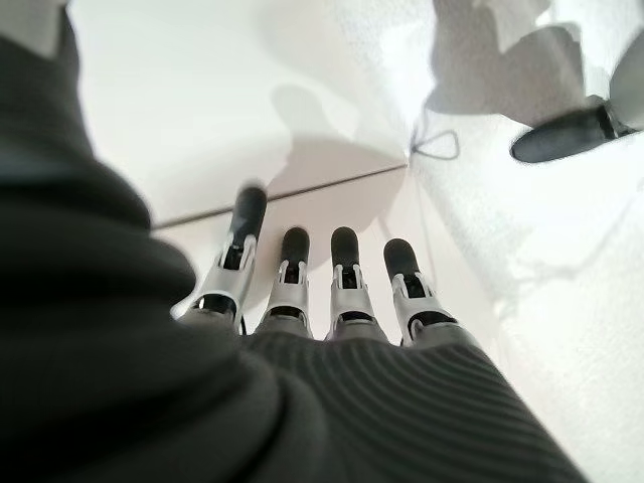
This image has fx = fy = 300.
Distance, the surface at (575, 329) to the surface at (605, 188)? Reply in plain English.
The Euclidean distance from the surface at (575, 329) to the surface at (605, 188) measures 9.0 inches.

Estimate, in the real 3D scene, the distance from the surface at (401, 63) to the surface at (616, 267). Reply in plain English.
Measured in 3D, the distance from the surface at (401, 63) to the surface at (616, 267) is 17.8 inches.

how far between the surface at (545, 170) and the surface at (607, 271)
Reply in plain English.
The 3D distance between the surface at (545, 170) and the surface at (607, 271) comes to 7.0 inches.

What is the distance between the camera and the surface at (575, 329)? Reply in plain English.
In this image, the depth of the surface at (575, 329) is roughly 18.9 inches.

